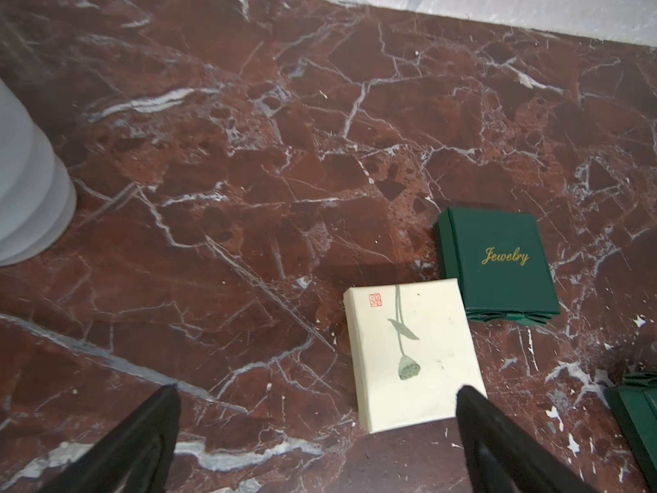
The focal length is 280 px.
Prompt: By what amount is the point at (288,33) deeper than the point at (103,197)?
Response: 10.2 centimeters behind.

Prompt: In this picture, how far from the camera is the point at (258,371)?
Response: Its depth is about 20.9 centimeters.

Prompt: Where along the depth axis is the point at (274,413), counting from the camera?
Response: 20.2 centimeters.

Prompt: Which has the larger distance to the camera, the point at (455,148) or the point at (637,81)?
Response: The point at (637,81) is further away.

